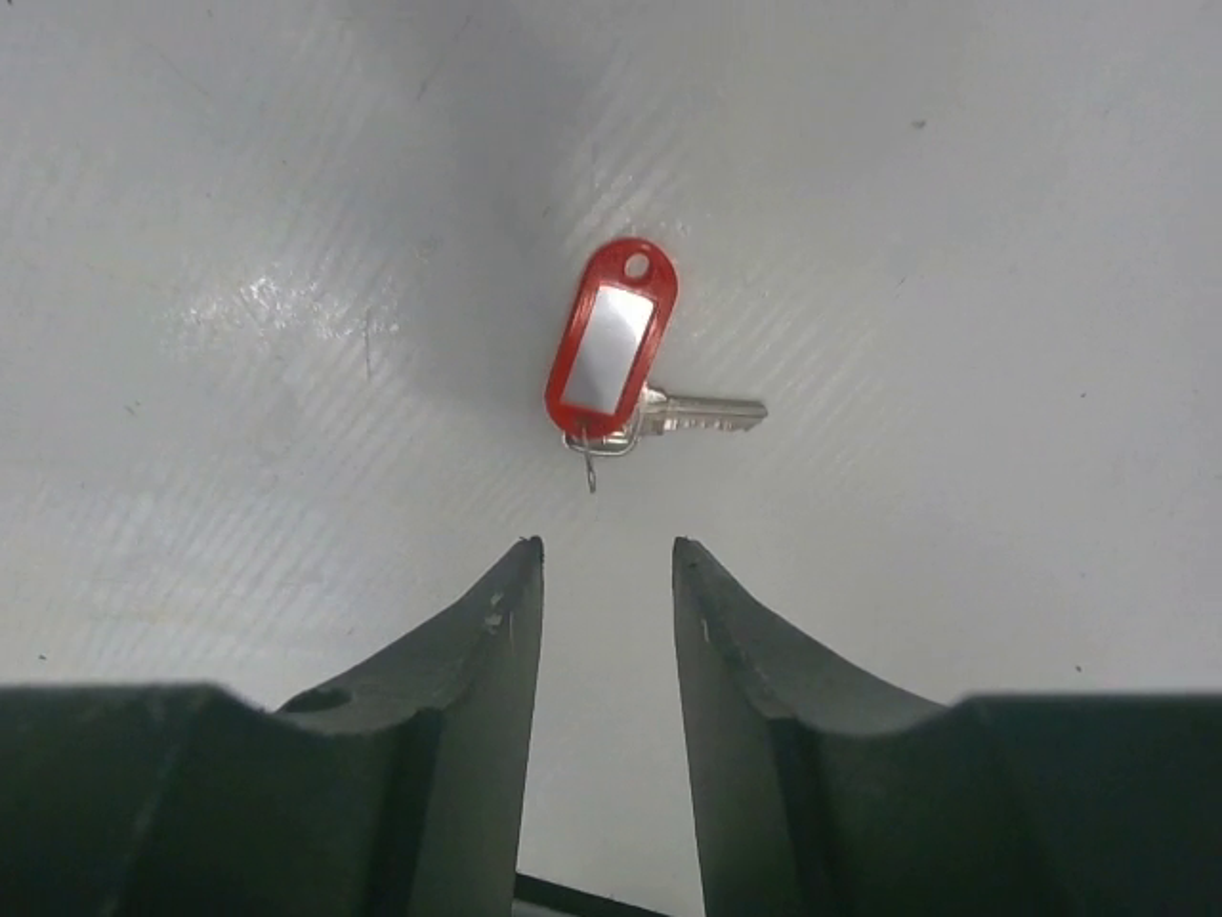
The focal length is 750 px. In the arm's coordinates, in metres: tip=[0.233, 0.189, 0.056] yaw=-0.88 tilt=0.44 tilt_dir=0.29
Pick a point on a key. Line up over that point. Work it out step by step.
Key: at (669, 411)
Spot straight below the gripper: (575, 456)
Gap right in the image ≈ 0.024 m
Gap up in the image ≈ 0.010 m
Image right, in the arm's axes = (cos(yaw), sin(yaw)) = (cos(-0.88), sin(-0.88)) = (0.637, -0.771)
Image up, in the arm's axes = (-sin(yaw), cos(yaw)) = (0.771, 0.637)
Move = gap right × image right + gap up × image up = 0.024 × (0.637, -0.771) + 0.010 × (0.771, 0.637) = (0.023, -0.012) m
Target = tip + move = (0.233, 0.189) + (0.023, -0.012) = (0.256, 0.177) m
Distance to move = √(0.023² + (-0.012)²) = 0.026 m
Lined up before moving (within 0.02 m)? 0.026 ≥ 0.02, so no
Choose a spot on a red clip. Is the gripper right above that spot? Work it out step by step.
Red clip: at (631, 285)
Spot straight below the gripper: (575, 456)
Gap right in the image ≈ 0.014 m
Gap up in the image ≈ 0.043 m
Image right, in the arm's axes = (cos(yaw), sin(yaw)) = (cos(-0.88), sin(-0.88)) = (0.637, -0.771)
Image up, in the arm's axes = (-sin(yaw), cos(yaw)) = (0.771, 0.637)
Move = gap right × image right + gap up × image up = 0.014 × (0.637, -0.771) + 0.043 × (0.771, 0.637) = (0.042, 0.017) m
Target = tip + move = (0.233, 0.189) + (0.042, 0.017) = (0.275, 0.206) m
Distance to move = √(0.042² + 0.017²) = 0.045 m
Lined up (within 0.02 m)? 0.045 ≥ 0.02, so no
